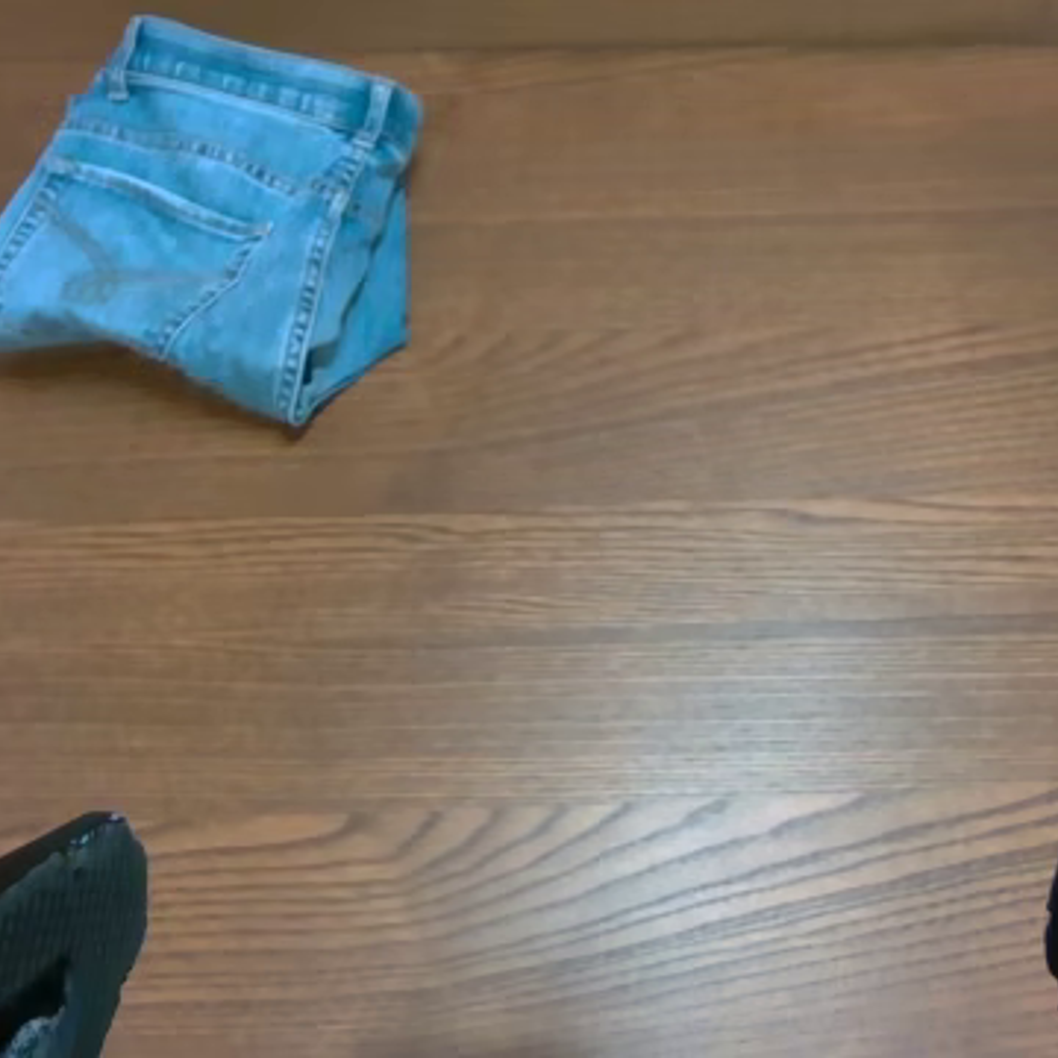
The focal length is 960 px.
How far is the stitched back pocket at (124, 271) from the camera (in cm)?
55.1
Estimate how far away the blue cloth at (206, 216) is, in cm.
54.9
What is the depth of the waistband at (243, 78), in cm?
56.3
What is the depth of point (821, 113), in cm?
67.3
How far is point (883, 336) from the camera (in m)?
0.593
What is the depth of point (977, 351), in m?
0.589
